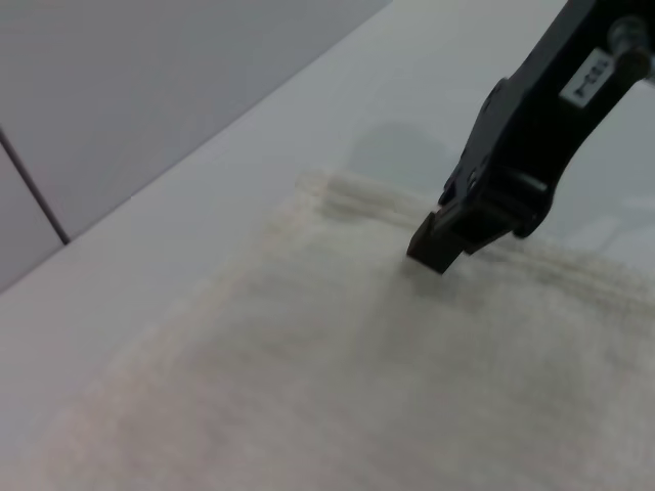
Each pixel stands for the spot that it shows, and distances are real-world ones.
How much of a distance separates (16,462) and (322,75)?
1.058 feet

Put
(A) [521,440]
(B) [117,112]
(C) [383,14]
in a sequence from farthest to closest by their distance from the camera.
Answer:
(C) [383,14] → (B) [117,112] → (A) [521,440]

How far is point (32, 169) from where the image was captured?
1.088 feet

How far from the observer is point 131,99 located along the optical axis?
14.26 inches

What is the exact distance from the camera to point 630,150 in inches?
13.37

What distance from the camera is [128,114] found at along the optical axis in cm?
36.5

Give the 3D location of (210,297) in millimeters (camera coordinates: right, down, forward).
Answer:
(-55, 25, 313)

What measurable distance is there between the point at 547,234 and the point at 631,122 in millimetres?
106

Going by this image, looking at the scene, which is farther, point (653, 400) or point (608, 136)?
point (608, 136)

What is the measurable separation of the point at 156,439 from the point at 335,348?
0.274 feet

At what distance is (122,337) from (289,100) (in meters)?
0.217

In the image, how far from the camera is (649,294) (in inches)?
10.59

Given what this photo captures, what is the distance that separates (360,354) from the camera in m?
0.271

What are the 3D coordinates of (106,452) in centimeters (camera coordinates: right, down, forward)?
(-8.8, 8.4, 25.8)

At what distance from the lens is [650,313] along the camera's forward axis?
262mm

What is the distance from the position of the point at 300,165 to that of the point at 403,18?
0.640ft

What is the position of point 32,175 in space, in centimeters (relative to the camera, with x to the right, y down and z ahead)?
(-15.3, -3.9, 33.3)

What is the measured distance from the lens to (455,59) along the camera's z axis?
44.4 centimetres

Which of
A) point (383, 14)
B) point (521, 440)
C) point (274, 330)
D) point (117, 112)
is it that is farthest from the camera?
point (383, 14)

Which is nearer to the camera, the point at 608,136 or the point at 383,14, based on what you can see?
the point at 608,136

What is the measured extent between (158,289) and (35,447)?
0.094m

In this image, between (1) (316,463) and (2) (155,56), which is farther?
(2) (155,56)

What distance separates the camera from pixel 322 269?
12.32 inches
